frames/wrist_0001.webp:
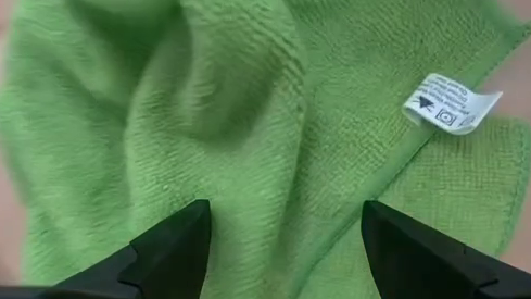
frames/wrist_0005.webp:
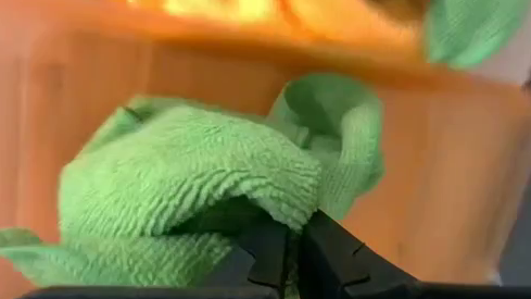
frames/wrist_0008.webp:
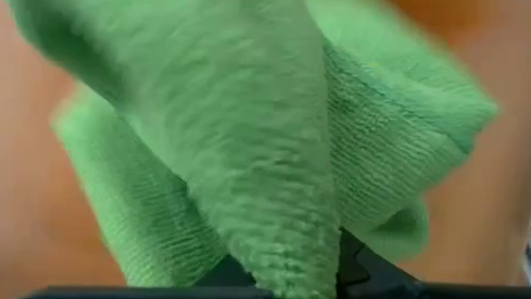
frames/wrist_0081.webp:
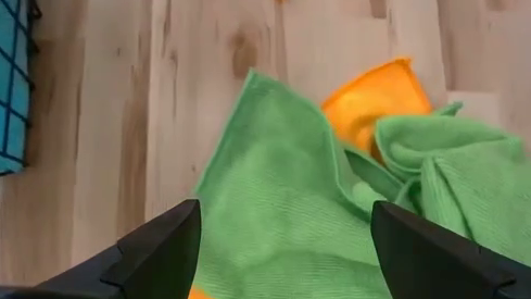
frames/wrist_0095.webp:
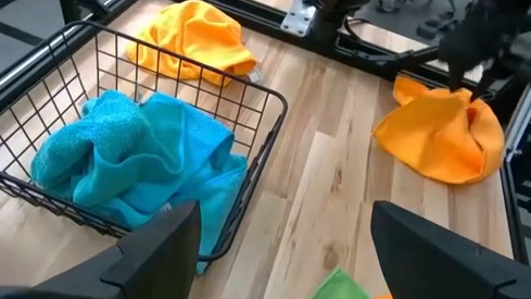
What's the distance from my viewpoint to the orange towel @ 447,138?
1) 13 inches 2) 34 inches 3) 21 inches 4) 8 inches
3
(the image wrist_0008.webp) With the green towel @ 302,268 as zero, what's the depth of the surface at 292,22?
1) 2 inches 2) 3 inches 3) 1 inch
3
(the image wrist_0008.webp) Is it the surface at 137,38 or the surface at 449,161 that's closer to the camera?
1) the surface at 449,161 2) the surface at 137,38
2
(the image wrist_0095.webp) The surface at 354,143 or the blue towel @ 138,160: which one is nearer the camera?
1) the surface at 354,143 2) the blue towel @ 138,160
2
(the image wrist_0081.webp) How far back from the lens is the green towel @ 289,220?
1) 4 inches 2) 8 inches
2
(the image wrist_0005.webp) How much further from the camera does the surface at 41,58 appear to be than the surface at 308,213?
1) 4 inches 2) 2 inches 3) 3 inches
1
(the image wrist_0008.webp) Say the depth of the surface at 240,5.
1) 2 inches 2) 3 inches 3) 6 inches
2
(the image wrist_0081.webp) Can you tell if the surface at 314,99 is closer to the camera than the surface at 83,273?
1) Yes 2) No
2
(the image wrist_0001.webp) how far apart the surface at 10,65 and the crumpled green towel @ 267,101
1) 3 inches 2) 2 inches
1
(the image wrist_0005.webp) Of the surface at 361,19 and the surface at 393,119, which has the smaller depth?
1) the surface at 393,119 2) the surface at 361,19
2
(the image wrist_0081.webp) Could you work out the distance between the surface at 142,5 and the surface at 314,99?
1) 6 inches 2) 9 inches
1
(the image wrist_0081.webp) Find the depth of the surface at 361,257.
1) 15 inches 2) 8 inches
2
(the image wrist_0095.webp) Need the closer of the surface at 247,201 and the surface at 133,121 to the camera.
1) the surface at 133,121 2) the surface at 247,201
1
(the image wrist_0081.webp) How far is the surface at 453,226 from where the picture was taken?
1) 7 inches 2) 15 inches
1
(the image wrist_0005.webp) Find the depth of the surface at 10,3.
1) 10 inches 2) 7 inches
2
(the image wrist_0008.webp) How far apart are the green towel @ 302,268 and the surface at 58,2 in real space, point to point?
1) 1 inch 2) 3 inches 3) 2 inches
2
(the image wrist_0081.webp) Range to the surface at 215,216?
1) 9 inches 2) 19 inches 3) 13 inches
1
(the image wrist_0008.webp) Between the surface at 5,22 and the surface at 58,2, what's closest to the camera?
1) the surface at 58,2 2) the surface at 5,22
1
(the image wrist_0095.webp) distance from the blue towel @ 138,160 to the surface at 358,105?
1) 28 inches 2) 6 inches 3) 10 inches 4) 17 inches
4
